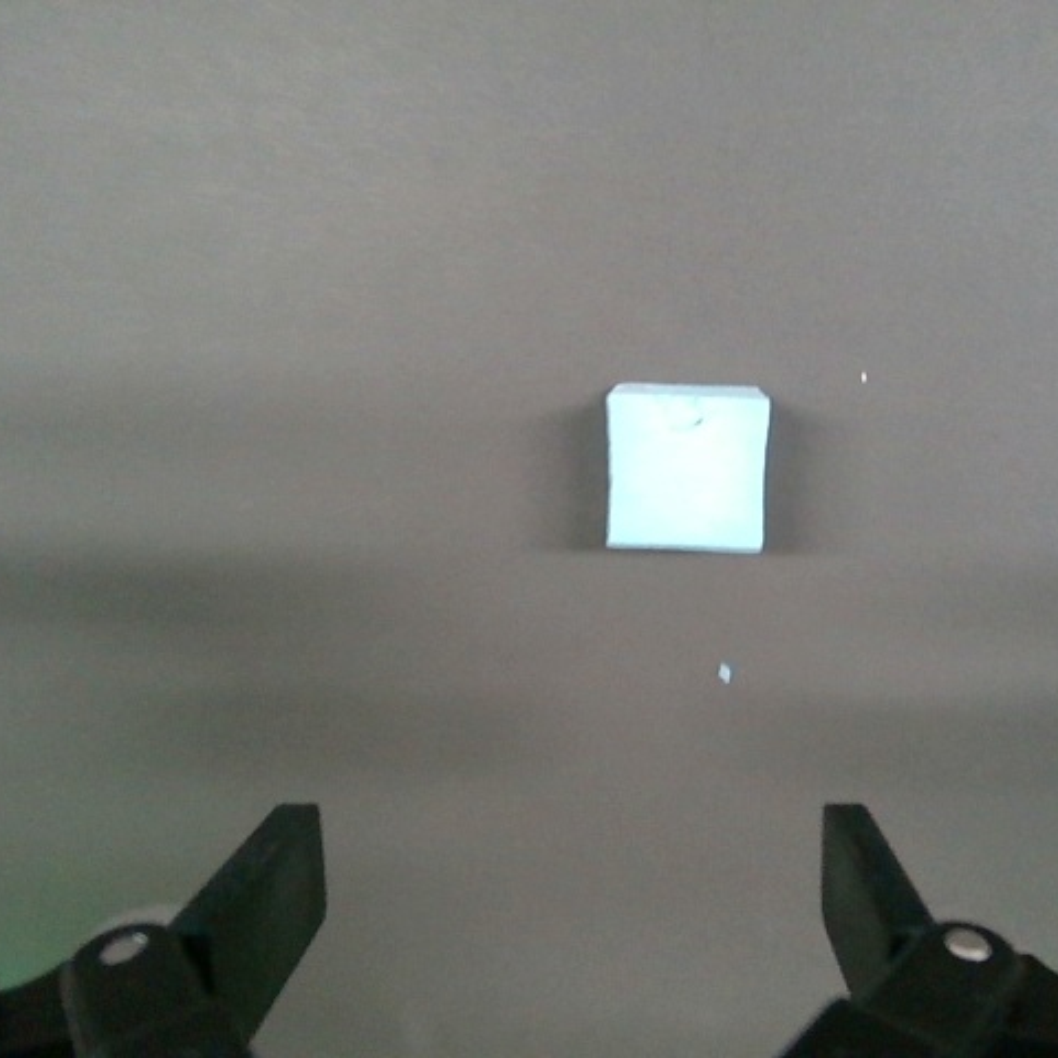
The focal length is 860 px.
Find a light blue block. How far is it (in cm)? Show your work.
Position in the image: (686, 441)
Opposite edges: (683, 550), (688, 387)
Apparent span = sqrt((688 - 683)^2 + (550 - 387)^2) = 163 px
Physical span ≈ 6.3 cm
Depth = focal length * physical span / apparent span = 860 * 6.3 / 163 = 33.2 cm
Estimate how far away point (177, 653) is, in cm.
41.3
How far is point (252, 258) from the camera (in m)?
0.36
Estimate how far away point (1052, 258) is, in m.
0.35
